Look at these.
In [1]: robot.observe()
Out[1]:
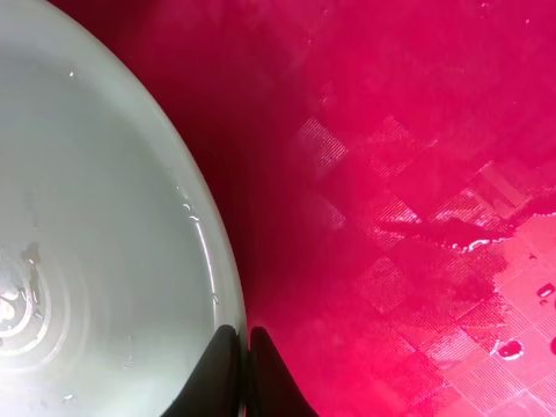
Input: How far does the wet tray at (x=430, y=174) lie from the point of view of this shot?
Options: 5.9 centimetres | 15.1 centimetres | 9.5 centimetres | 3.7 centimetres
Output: 9.5 centimetres
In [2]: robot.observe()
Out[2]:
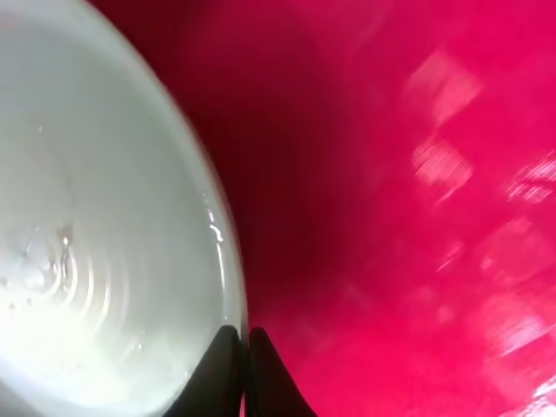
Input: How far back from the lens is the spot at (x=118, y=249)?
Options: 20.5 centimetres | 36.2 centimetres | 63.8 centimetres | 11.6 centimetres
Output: 11.6 centimetres
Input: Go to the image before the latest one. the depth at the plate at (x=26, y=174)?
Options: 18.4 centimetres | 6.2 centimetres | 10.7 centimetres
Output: 10.7 centimetres
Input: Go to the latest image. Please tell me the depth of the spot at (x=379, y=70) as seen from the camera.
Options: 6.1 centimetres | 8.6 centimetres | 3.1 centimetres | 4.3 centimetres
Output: 8.6 centimetres
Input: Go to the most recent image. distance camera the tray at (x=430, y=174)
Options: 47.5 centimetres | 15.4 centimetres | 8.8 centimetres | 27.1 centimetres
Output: 8.8 centimetres
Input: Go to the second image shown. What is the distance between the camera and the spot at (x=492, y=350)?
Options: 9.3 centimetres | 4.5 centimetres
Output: 9.3 centimetres
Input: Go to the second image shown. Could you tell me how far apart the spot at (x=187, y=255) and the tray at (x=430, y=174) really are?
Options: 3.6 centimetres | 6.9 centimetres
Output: 6.9 centimetres
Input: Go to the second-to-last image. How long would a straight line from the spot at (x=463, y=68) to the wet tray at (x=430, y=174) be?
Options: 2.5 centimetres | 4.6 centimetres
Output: 2.5 centimetres
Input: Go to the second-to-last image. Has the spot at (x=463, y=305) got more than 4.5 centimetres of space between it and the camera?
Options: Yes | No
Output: Yes
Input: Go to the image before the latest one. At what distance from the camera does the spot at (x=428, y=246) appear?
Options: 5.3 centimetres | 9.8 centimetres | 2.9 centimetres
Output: 9.8 centimetres
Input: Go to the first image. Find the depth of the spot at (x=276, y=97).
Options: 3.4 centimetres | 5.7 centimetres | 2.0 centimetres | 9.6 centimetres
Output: 9.6 centimetres
